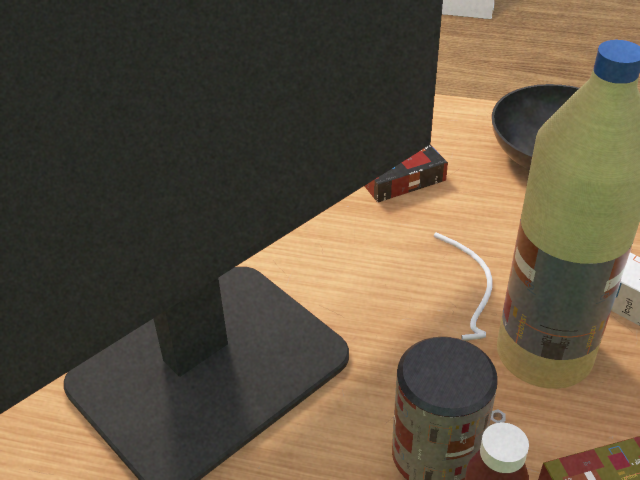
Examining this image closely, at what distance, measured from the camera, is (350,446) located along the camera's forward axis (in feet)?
2.289

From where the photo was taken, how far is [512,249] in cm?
86.7

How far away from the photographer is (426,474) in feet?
2.124

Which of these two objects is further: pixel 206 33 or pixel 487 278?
pixel 487 278

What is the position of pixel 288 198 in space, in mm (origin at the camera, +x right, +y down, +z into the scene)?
(-27, -35, 705)

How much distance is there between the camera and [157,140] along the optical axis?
22.45 inches

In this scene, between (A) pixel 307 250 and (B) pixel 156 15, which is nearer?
(B) pixel 156 15

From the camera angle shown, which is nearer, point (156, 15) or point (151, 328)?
point (156, 15)

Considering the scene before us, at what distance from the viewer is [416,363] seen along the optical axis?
62.1cm

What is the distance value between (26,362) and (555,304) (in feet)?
1.328

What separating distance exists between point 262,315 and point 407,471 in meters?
0.213

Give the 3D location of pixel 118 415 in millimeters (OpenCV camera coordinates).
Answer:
(-172, 150, 713)

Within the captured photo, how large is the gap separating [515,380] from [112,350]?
0.366 m

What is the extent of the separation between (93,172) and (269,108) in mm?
151

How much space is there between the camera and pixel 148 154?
22.47 inches

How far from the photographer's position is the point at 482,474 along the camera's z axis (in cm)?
55.4

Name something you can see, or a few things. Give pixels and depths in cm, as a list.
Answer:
- can [441, 408]: 59.2 cm

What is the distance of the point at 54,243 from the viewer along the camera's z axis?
0.552 metres
